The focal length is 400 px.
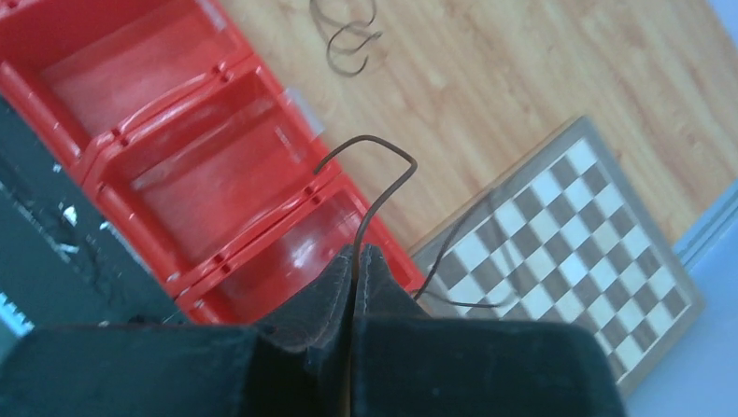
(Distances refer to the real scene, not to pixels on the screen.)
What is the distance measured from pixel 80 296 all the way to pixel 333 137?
0.272 meters

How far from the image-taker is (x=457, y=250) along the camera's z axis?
416 millimetres

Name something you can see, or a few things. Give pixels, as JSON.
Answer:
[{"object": "thin dark cable", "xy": [388, 195]}]

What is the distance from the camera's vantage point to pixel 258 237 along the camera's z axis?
319 millimetres

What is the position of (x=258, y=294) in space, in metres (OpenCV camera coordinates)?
(-0.108, 0.084, 0.390)

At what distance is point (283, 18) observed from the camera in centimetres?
40.8

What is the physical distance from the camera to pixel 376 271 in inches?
4.43

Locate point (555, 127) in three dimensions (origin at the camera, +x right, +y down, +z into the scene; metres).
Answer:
(0.224, -0.098, 0.478)

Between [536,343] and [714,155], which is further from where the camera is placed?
[714,155]

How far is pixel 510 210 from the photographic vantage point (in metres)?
0.432

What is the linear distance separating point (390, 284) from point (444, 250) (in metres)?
0.321

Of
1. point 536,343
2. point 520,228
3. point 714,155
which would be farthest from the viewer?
point 714,155

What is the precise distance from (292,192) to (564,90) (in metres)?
0.349

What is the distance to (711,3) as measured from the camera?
54.3 cm

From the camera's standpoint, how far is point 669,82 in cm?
52.1

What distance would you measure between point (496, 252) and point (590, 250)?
0.121m

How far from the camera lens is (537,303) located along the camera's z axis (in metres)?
0.435

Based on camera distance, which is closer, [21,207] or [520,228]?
[21,207]
